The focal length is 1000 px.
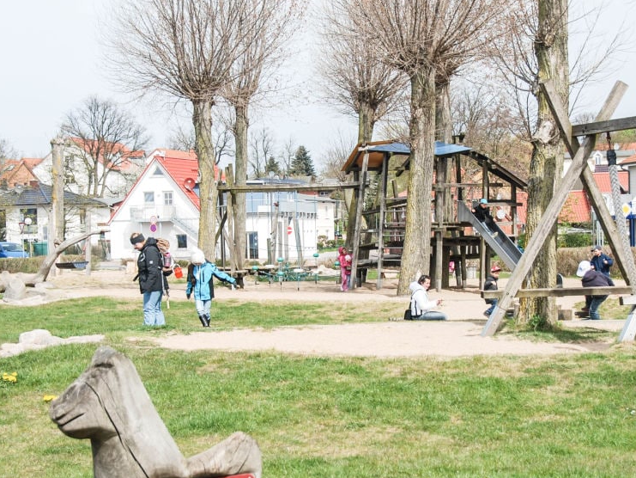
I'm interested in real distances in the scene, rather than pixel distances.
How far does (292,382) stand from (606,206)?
5311mm

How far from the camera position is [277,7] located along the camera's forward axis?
3050cm

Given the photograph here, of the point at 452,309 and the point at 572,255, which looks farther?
the point at 572,255

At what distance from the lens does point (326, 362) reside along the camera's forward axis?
37.2ft

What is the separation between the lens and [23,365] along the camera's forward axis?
1184 cm

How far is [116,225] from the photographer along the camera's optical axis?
68.3 metres

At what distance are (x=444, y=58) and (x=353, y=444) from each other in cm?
1614

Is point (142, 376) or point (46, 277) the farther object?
point (46, 277)

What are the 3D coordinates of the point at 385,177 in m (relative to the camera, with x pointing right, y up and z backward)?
(1.84, 1.66, -27.03)

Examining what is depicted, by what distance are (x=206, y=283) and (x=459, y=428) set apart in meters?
8.71

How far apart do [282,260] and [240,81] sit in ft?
25.4

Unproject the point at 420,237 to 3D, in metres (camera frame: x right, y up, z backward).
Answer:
(2.40, 0.03, -23.31)

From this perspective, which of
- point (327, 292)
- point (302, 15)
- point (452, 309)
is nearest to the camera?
point (452, 309)

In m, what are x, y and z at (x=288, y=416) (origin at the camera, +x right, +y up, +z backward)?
(-0.27, -1.65, -9.23)

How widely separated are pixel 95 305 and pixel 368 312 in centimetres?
702

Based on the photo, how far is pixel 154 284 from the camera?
53.2 ft

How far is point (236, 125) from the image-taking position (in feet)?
111

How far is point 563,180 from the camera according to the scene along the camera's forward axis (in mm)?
12927

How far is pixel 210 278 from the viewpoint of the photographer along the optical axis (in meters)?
16.7

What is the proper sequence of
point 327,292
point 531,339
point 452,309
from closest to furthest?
1. point 531,339
2. point 452,309
3. point 327,292

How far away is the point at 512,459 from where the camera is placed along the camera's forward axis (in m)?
7.25

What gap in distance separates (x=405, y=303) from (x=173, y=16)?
1206 cm
